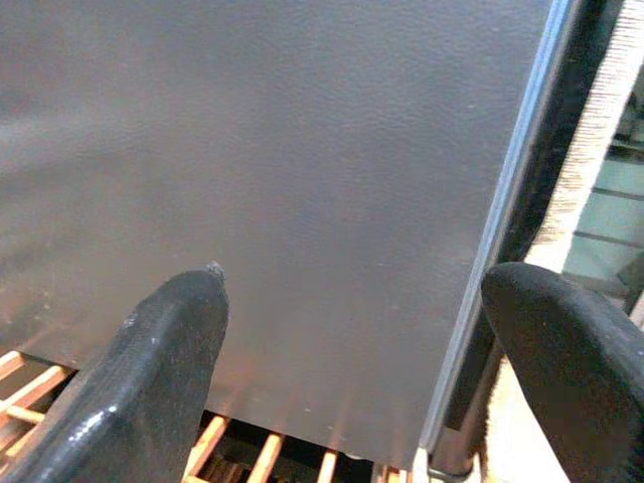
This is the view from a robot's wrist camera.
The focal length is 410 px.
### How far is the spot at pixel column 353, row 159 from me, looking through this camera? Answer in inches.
8.6 inches.

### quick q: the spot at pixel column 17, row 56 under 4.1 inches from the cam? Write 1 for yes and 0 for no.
0

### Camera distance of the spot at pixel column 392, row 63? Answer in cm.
19.7 centimetres.

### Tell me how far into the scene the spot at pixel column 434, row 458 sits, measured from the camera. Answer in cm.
29.0 centimetres.

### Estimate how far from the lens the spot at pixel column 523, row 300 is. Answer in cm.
8.5 centimetres.

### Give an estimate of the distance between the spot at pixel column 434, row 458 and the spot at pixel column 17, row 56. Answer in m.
0.380 metres.

